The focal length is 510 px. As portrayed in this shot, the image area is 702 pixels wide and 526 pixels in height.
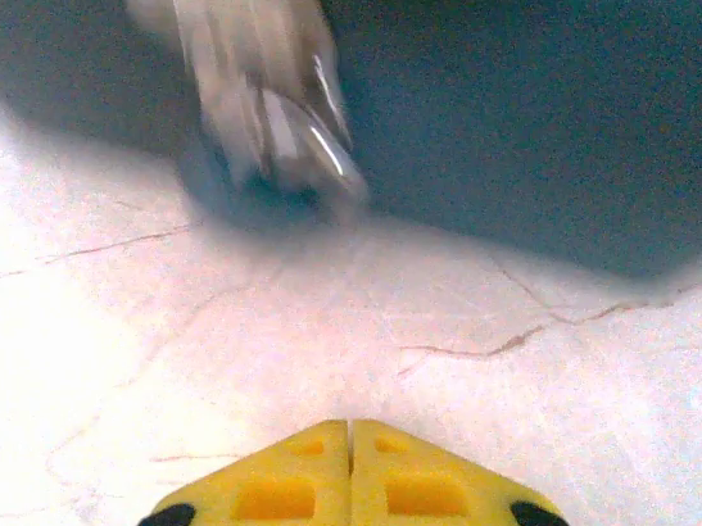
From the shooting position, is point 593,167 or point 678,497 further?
point 593,167

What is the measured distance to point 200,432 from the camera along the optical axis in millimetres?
99

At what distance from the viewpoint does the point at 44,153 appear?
0.123 metres

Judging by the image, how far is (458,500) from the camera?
0.227 feet

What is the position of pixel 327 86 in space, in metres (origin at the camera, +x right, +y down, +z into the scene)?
(-0.006, -0.044, 0.125)

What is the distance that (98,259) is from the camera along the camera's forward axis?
4.43 inches

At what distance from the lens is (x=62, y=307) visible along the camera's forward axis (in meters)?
0.109

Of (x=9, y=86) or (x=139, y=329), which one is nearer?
(x=139, y=329)

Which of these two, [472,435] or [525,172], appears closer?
[472,435]

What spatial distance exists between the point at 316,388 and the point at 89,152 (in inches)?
3.20

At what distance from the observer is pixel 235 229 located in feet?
0.374

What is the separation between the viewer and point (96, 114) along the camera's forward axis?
127 mm

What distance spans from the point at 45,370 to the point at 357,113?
91 mm

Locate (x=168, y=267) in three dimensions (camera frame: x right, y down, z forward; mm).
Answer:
(-41, 1, 111)

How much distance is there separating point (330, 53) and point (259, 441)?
9.3 cm

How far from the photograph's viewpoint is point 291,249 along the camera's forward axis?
0.367ft

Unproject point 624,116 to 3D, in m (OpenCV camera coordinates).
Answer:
(0.066, -0.035, 0.121)

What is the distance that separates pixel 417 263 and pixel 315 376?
0.106 feet

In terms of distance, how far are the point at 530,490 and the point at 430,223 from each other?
0.061m

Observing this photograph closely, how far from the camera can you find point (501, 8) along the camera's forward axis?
5.18 inches
